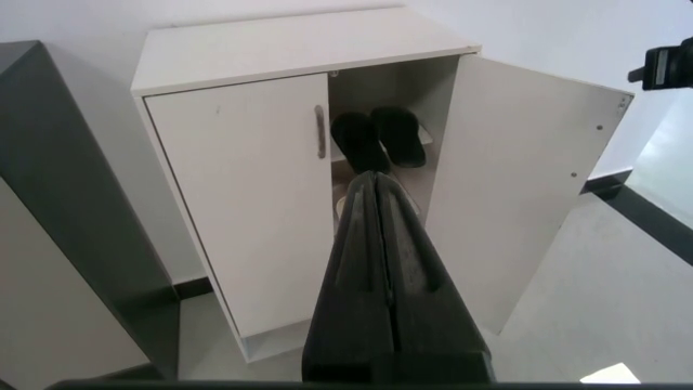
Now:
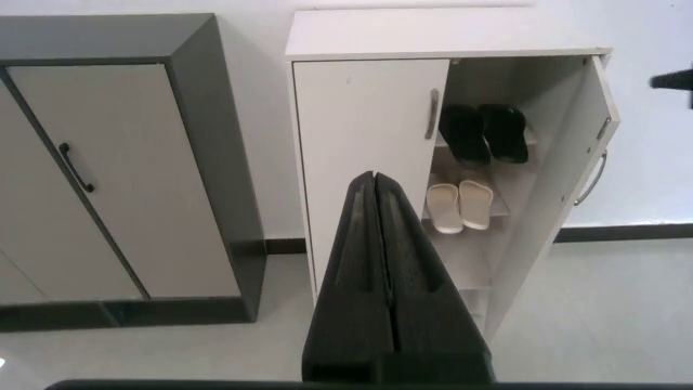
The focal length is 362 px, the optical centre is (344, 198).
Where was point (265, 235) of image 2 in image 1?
[173, 280]
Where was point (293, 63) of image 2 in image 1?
[145, 98]
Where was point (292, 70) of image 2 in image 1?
[146, 107]
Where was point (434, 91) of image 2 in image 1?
[318, 108]
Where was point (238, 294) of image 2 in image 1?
[147, 360]
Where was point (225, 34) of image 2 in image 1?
[62, 62]
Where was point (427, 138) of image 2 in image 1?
[321, 156]
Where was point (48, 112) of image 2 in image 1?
out of view
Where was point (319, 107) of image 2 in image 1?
[190, 143]
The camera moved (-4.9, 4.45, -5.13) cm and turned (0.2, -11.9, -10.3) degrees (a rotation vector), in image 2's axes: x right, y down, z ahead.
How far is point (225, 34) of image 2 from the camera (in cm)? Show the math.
Same point in image 1: (62, 62)
Lens distortion: small
Corrected for the turn = (62, 62) rotated by (-0.2, 11.9, 10.3) degrees = (191, 43)
Disparity in x = 191 - 225 = -34 px
Pixels from centre = 191 - 344 = -153 px
Depth = (focal length · move right - pixels from centre · move ahead) / disparity = (362 · (-4.9) - (-153) · (-5.13)) / (-34) = (-1773.8 - 784.89) / (-34) = -2558.69 / (-34) = 75.3 cm
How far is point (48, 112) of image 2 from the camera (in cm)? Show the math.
Same point in image 1: out of view, so can't triangulate
Depth ≈ 57.1 cm
